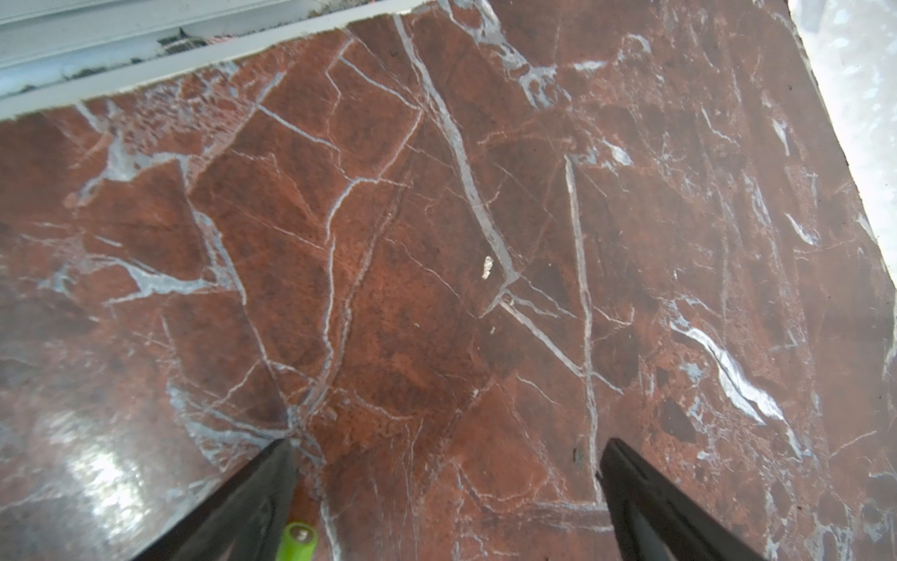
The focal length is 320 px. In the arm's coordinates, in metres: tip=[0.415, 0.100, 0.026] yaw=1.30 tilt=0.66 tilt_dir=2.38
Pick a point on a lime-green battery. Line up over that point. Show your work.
Lime-green battery: at (300, 536)
Where the gripper would land: (425, 437)
Error right in the image ≈ -0.040 m
Error up in the image ≈ -0.021 m
Image right, in the arm's axes = (cos(yaw), sin(yaw)) = (cos(1.30), sin(1.30)) = (0.267, 0.964)
Image up, in the arm's axes = (-sin(yaw), cos(yaw)) = (-0.964, 0.267)
Move = error right · image right + error up · image up = -0.040 · (0.267, 0.964) + (-0.021) · (-0.964, 0.267) = (0.010, -0.044) m
Goal = tip + move = (0.415, 0.100) + (0.010, -0.044) = (0.425, 0.056) m
Length of the move = √(0.010² + (-0.044)²) = 0.045 m
Lined up to begin with (within 0.02 m)? 0.045 ≥ 0.02, so no
